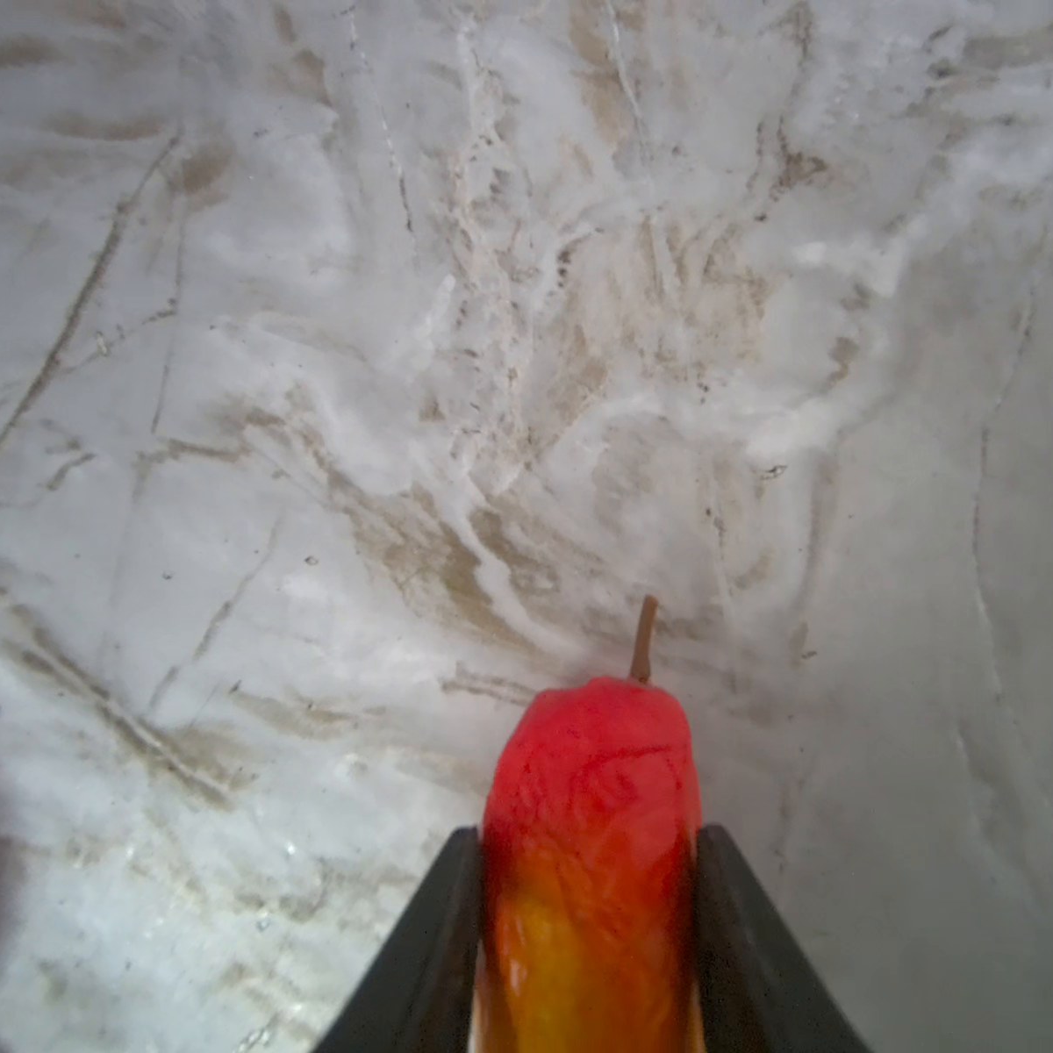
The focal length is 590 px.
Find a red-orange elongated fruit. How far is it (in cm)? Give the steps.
Location: (593, 805)
Opposite edges: (484, 825), (698, 827)
Span in pixels = √((698 − 484)² + (827 − 825)²) = 214 px
True span ≈ 3.2 cm
Depth = focal length × true span / span in pixels = 590 × 3.2 / 214 = 8.8 cm
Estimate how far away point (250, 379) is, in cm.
12.9
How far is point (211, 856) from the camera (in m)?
0.115
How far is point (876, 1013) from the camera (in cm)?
11.7
